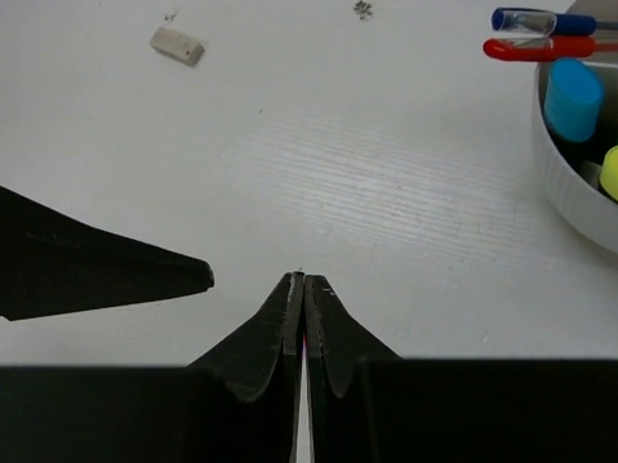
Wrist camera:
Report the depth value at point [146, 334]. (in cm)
39.9 centimetres
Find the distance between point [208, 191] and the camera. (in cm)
41.5 centimetres
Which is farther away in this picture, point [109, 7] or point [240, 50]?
point [109, 7]
